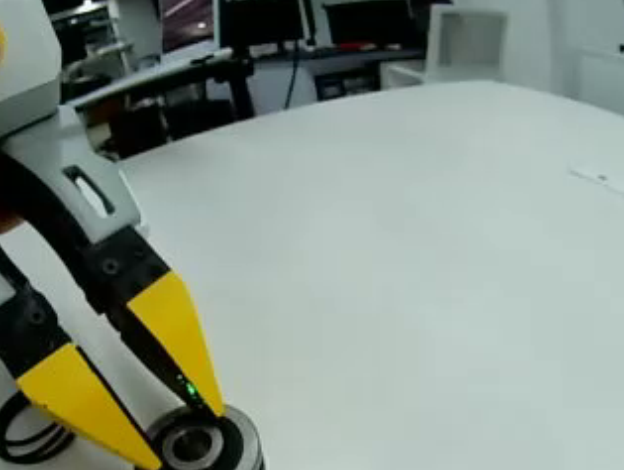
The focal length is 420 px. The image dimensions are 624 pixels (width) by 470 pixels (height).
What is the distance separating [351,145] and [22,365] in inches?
16.04

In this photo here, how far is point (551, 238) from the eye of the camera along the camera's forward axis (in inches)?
10.13

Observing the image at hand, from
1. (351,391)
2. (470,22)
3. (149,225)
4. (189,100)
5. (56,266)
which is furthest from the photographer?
(189,100)

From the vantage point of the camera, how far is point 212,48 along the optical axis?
586 millimetres

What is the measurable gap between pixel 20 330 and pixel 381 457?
12.4cm

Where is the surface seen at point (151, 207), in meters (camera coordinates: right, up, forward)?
(-0.139, 0.027, 0.349)

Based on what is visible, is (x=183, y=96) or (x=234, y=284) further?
(x=183, y=96)

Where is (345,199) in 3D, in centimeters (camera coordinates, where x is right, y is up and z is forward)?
(2.6, 2.8, 32.4)

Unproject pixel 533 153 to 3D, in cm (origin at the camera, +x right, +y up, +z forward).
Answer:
(25.4, 10.0, 42.3)

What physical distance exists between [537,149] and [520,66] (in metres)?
1.641

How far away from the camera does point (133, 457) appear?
9.9 centimetres

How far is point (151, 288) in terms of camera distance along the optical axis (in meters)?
0.123

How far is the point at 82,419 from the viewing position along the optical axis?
0.311 feet

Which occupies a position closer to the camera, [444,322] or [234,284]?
[444,322]

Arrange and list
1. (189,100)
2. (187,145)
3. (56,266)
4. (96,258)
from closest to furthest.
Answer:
(96,258) < (56,266) < (187,145) < (189,100)

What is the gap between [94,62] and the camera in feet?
9.715

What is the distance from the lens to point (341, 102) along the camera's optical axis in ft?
2.305

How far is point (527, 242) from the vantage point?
252 millimetres

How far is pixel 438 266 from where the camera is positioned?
233mm

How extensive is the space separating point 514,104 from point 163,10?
71.4cm

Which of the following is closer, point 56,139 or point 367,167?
point 56,139

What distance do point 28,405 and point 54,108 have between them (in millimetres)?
136

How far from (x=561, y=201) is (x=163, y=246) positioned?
32.1cm
